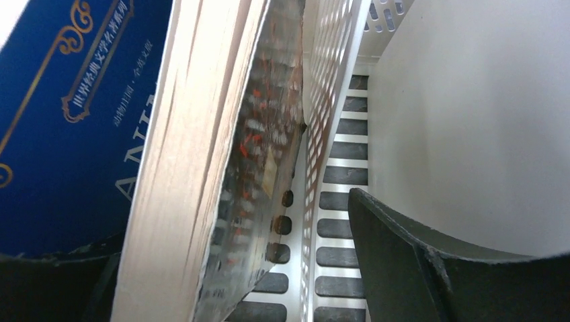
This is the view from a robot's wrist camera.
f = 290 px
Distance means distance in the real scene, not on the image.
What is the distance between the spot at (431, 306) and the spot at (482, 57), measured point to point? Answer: About 11.1 centimeters
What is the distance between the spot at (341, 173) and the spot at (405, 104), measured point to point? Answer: About 8.7 centimeters
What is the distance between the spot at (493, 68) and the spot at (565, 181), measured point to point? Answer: About 5.5 centimeters
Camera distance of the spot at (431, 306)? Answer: About 6.6 centimeters
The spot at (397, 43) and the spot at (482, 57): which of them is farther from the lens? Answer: The spot at (397, 43)
